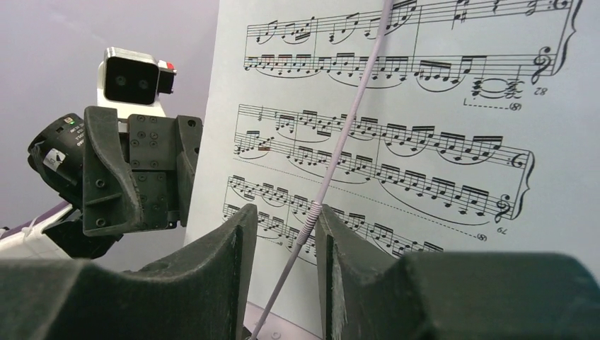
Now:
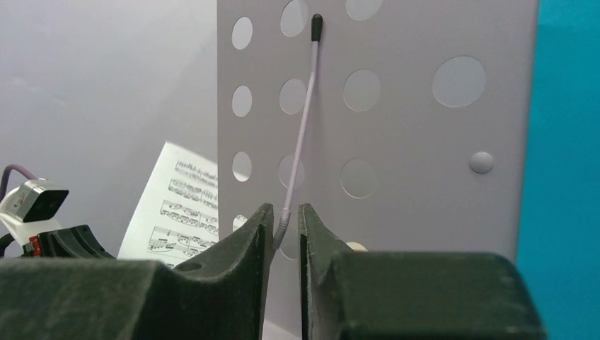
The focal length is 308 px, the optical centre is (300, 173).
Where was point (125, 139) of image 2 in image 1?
hidden
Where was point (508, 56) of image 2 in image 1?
out of view
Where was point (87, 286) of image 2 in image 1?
on the gripper
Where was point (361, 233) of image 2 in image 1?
[408, 242]
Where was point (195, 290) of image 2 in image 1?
on the gripper
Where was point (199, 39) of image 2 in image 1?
out of view
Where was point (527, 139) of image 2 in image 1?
out of view
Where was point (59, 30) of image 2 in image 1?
out of view
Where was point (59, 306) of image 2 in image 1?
on the gripper
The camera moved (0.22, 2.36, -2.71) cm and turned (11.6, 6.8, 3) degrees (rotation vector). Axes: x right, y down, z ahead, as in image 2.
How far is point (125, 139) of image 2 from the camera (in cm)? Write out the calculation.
In image 1: hidden, so can't triangulate
Depth ~ 68.3 cm
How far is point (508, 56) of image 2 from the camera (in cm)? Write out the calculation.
In image 1: out of view, so can't triangulate
Depth ~ 11.1 cm
